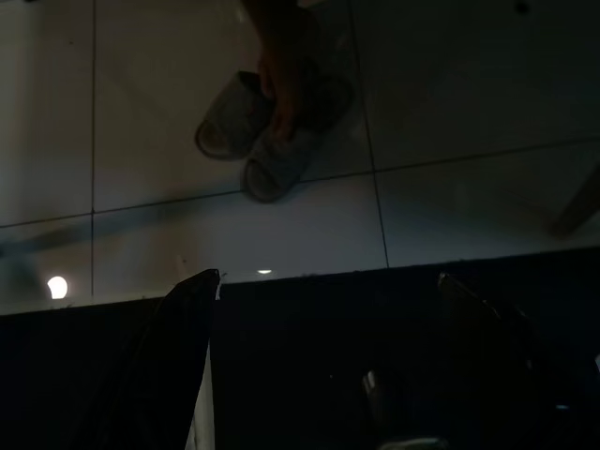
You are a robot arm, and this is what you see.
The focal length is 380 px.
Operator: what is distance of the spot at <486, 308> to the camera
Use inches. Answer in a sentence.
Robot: The distance between the lens and the spot at <486, 308> is 3.3 inches.
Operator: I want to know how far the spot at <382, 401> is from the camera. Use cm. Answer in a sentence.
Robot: The distance from the camera to the spot at <382, 401> is 35.9 centimetres.
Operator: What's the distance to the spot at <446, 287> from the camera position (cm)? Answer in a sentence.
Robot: In camera coordinates, the spot at <446, 287> has a depth of 10.4 centimetres.
